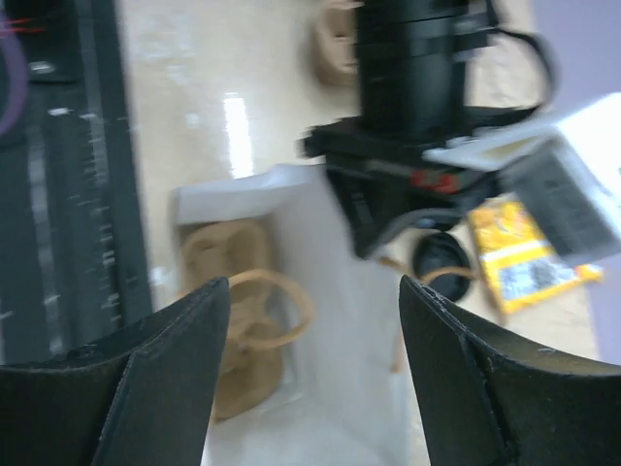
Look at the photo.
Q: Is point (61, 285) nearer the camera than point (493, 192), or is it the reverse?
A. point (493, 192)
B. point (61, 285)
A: A. point (493, 192)
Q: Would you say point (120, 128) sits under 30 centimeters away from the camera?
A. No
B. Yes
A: A. No
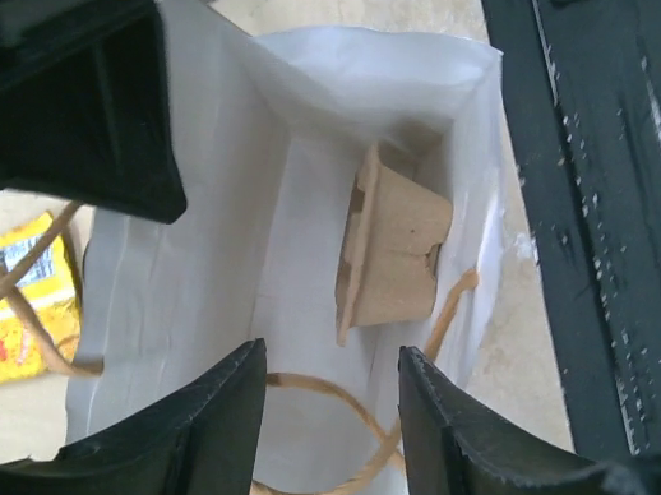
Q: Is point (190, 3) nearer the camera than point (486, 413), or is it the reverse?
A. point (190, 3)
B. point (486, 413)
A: B. point (486, 413)
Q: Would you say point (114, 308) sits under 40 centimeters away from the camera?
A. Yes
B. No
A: A. Yes
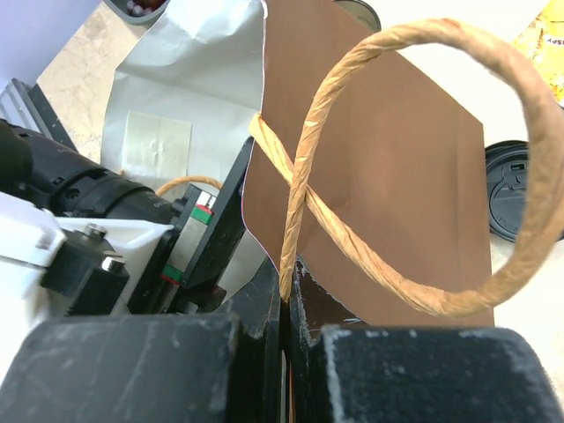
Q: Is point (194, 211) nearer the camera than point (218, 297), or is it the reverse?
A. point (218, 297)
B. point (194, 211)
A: B. point (194, 211)
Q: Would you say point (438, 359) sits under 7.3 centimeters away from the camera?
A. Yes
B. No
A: A. Yes
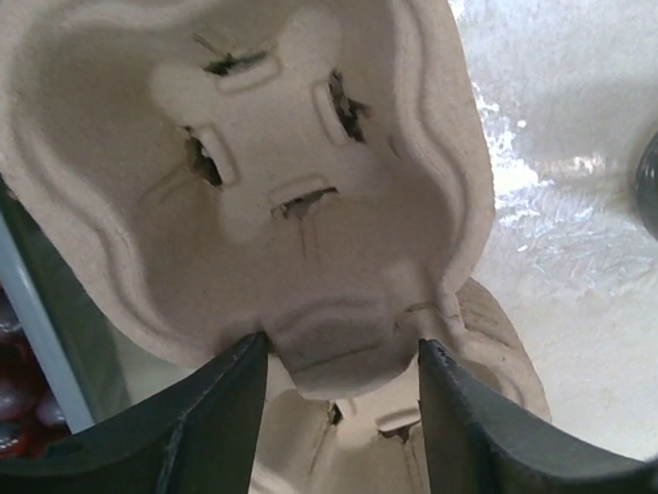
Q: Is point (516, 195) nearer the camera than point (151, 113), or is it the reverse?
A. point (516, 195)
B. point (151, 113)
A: B. point (151, 113)
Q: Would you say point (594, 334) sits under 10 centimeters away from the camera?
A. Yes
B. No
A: B. No
